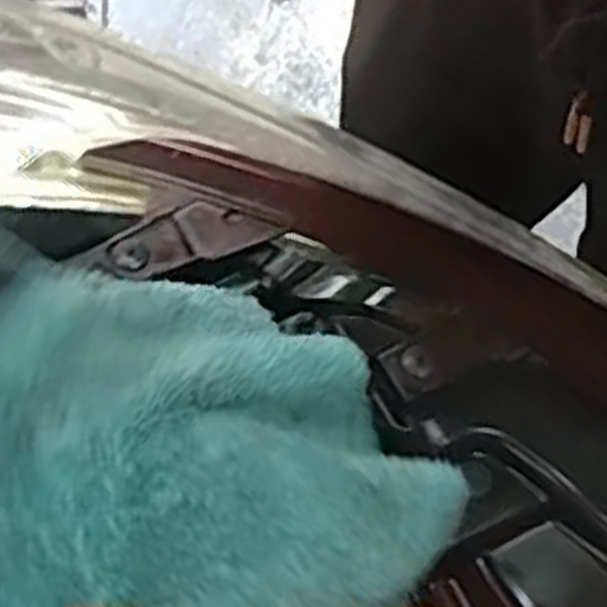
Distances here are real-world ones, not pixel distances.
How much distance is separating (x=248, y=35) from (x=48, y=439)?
49.56 inches

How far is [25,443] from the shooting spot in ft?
0.897

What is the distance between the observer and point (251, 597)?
0.838 feet

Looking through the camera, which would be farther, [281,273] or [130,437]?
[281,273]

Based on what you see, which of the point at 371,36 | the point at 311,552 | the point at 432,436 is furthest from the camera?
the point at 371,36

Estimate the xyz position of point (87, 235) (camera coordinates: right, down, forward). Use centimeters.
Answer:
(-8.9, -2.7, 41.4)

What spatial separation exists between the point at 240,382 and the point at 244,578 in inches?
2.70

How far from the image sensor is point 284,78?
142.0 centimetres

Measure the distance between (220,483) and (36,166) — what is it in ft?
0.651

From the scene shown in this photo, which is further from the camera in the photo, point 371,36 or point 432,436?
point 371,36

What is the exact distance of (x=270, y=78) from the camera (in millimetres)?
1423

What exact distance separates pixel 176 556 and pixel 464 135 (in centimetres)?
44.7

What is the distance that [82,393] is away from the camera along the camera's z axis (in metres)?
0.291

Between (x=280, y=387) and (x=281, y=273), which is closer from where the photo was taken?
(x=280, y=387)

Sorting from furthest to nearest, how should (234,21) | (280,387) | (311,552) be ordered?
1. (234,21)
2. (280,387)
3. (311,552)

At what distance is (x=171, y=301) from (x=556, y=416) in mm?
174

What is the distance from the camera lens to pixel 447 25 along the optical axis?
594 mm

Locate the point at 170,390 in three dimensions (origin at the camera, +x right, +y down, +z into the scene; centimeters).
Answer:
(-3.9, 2.6, 29.1)

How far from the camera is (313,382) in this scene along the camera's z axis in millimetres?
330

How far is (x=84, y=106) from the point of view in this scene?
0.444m

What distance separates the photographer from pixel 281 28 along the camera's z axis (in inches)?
57.63

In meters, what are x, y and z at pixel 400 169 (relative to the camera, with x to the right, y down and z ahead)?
(0.042, -0.058, 0.450)
